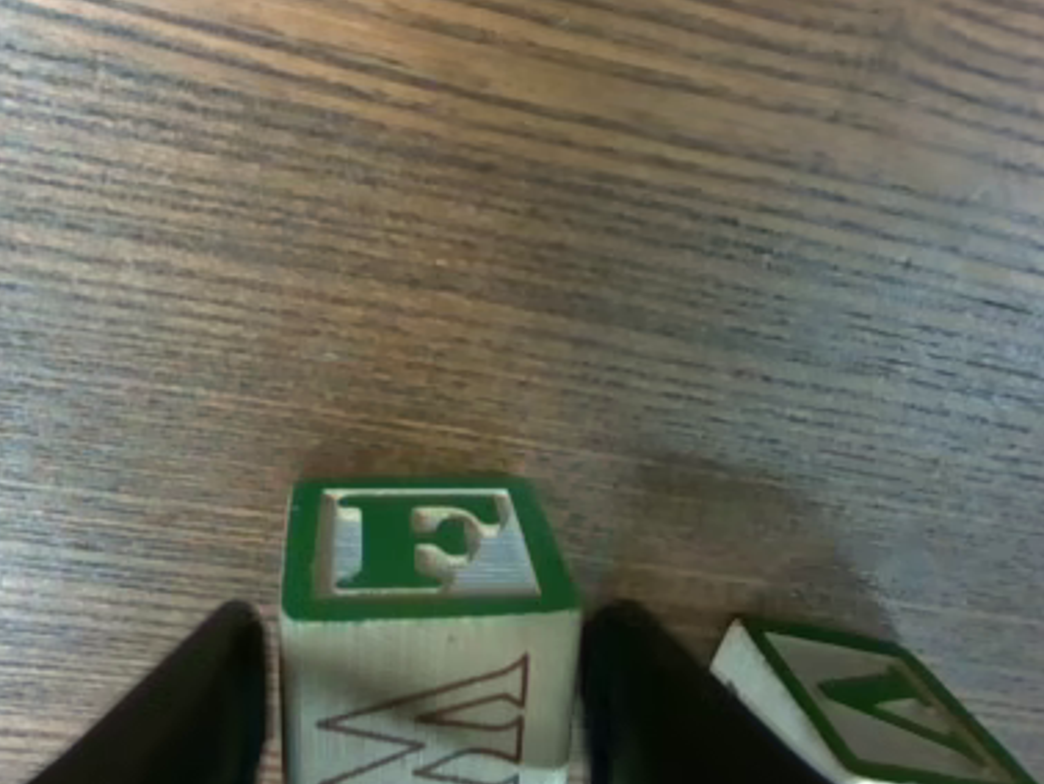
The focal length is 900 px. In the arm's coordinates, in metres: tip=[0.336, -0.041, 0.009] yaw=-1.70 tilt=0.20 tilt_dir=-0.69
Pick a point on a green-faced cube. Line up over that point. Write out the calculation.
Green-faced cube: pixel (426, 586)
Spot straight below the gripper: (430, 648)
Offset right in the image ≈ 0.000 m
Offset up in the image ≈ 0.009 m
Image right, in the arm's axes = (cos(yaw), sin(yaw)) = (cos(-1.70), sin(-1.70)) = (-0.129, -0.992)
Image up, in the arm's axes = (-sin(yaw), cos(yaw)) = (0.992, -0.129)
Move = offset right * image right + offset up * image up = 0.000 * (-0.129, -0.992) + 0.009 * (0.992, -0.129) = (0.009, -0.001) m
Target = tip + move = (0.336, -0.041) + (0.009, -0.001) = (0.345, -0.042) m
Distance to move = sqrt(0.009^2 + (-0.001)^2) = 0.009 m
Lined up already (within 0.02 m)? 0.009 < 0.02, so yes
